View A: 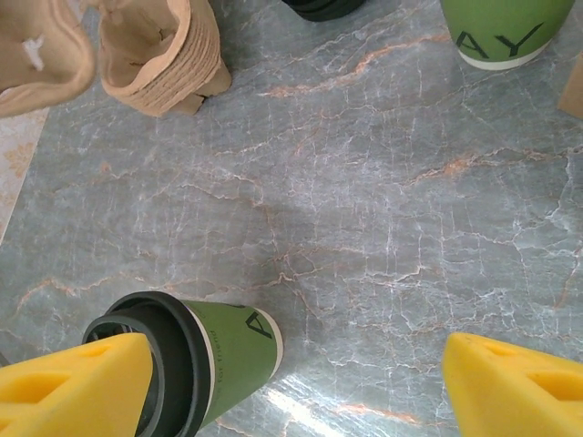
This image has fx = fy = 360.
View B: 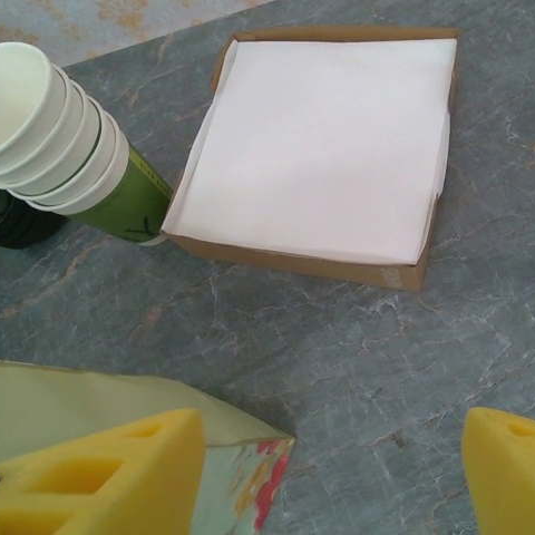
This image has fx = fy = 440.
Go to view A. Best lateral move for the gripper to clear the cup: right.
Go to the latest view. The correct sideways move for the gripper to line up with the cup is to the left.
